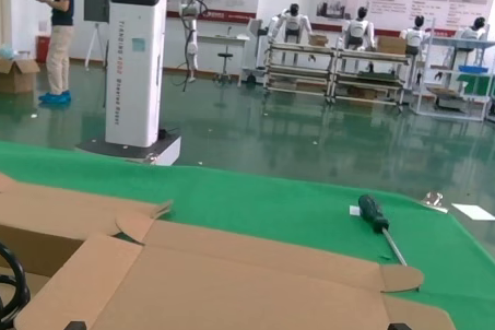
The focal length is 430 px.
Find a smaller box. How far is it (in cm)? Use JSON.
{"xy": [388, 44], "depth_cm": 593.1}
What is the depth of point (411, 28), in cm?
617.0
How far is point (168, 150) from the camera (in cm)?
269.7
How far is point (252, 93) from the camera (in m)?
6.179
